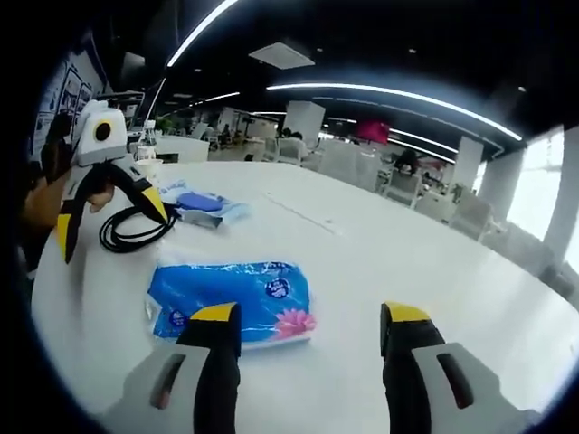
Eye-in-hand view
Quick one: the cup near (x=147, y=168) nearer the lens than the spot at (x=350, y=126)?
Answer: yes
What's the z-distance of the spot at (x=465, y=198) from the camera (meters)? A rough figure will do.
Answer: roughly 1.76 meters
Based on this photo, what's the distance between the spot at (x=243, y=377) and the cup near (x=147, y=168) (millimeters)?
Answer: roughly 402 millimeters
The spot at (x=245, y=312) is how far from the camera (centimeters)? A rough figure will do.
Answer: roughly 12 centimeters
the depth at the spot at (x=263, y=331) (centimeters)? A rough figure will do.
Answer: roughly 12 centimeters
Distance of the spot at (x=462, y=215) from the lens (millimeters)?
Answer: roughly 1769 millimeters
